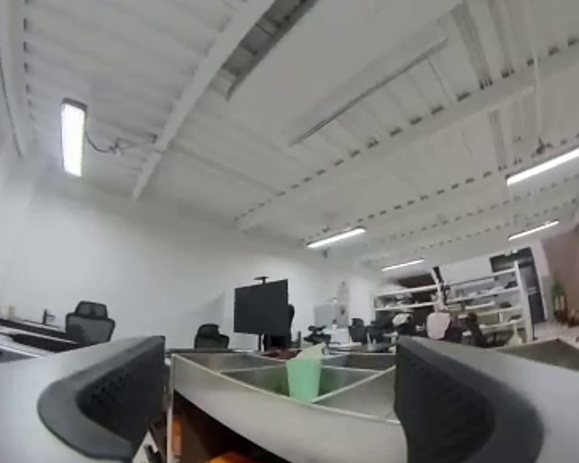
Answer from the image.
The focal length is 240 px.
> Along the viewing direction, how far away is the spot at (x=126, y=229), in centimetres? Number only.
304.1
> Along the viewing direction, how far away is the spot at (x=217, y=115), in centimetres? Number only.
205.8
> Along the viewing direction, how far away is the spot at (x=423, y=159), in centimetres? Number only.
277.8
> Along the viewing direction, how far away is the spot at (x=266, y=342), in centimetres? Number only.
339.9
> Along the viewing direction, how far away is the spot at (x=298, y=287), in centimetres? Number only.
501.5
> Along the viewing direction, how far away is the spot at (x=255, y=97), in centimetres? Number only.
153.3
